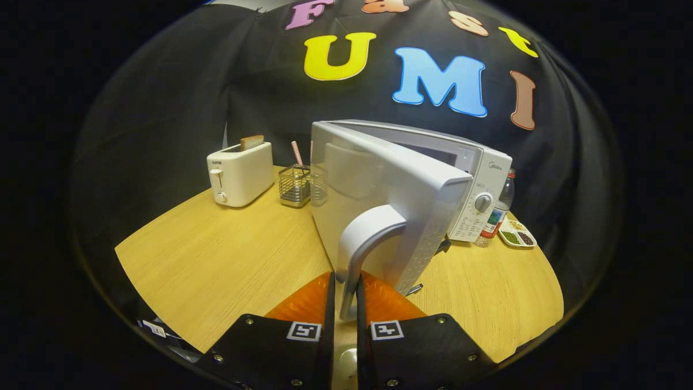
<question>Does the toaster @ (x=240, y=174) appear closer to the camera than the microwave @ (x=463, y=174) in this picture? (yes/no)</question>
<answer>no</answer>
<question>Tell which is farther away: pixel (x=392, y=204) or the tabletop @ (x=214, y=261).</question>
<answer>the tabletop @ (x=214, y=261)</answer>
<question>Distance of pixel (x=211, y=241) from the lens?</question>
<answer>32.9 cm</answer>
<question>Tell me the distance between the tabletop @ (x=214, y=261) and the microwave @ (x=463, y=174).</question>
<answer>40.5 cm</answer>
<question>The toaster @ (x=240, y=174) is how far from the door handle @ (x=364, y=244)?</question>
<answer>44.1 cm</answer>
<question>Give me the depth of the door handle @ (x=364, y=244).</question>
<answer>10.9 cm</answer>
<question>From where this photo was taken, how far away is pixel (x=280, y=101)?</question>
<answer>70.5 cm</answer>
